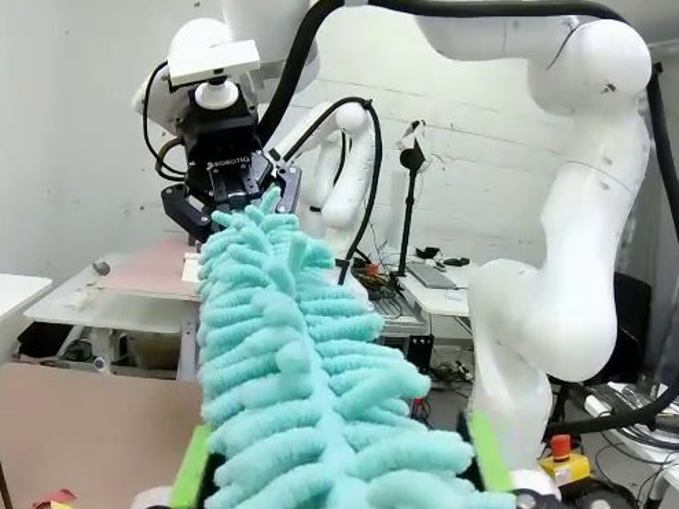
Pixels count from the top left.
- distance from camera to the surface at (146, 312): 1.8 m
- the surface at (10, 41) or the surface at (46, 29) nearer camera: The surface at (10, 41)
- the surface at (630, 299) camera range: 2.0 m
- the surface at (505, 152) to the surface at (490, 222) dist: 0.5 m
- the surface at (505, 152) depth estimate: 3.3 m
